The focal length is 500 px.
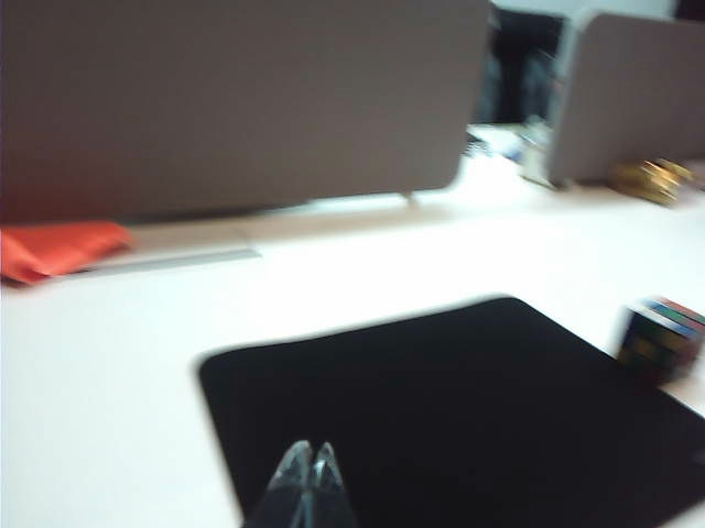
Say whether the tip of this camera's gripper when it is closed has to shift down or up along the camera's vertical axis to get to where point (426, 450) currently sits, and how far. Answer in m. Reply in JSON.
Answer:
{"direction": "down", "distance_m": 0.094}

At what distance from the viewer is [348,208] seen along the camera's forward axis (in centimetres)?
84.9

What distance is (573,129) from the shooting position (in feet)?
3.245

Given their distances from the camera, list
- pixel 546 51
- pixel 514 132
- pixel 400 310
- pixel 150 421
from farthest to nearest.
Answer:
pixel 546 51
pixel 514 132
pixel 400 310
pixel 150 421

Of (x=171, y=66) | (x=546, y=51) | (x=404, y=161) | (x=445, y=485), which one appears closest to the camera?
(x=445, y=485)

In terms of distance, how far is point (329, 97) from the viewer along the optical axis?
2.386 feet

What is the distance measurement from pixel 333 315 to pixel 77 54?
0.417 meters

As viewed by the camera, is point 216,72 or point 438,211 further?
point 438,211

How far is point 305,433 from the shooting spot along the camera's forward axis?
36.2 centimetres

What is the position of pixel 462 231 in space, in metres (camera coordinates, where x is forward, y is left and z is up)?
(0.785, -0.157, 0.053)

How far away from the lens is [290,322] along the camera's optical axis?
50.4cm

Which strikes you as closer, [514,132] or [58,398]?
[58,398]

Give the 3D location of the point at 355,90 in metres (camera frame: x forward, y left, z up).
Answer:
(0.739, 0.010, 0.258)

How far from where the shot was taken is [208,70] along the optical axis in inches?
25.18

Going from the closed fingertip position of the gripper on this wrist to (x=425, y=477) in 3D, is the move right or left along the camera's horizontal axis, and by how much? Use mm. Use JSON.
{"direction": "right", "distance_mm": 52}

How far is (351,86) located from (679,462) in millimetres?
602

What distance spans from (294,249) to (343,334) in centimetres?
22.1

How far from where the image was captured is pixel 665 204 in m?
1.005

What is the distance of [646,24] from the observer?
0.936m

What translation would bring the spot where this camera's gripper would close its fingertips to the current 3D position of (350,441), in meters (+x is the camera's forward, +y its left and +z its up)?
(0.263, -0.001, -0.088)

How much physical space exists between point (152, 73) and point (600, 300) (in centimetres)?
60.7

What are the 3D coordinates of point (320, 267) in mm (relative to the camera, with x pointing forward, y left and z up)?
(627, 53, -3)

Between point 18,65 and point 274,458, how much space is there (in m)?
0.520

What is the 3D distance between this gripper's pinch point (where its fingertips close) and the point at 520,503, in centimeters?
27.6

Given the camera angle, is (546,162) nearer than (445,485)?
No

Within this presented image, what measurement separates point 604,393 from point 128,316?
0.445m

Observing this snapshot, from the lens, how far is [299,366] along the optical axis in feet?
1.422
